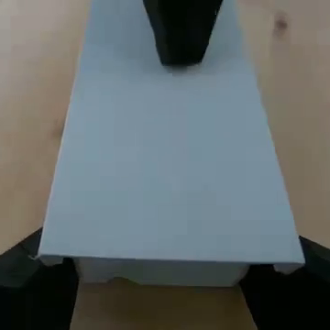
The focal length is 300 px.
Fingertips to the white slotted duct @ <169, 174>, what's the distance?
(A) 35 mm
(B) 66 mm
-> (A) 35 mm
